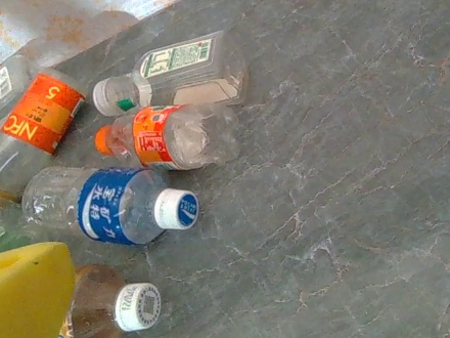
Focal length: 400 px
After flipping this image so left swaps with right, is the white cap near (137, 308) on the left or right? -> right
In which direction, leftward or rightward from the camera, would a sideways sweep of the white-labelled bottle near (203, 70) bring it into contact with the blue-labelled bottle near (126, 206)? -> leftward
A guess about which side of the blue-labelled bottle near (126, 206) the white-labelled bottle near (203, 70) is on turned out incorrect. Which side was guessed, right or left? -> left
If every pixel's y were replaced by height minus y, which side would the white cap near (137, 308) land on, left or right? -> left
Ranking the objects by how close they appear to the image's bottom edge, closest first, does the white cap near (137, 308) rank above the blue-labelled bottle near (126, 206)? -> yes
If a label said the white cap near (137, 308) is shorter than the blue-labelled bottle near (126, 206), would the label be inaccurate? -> no
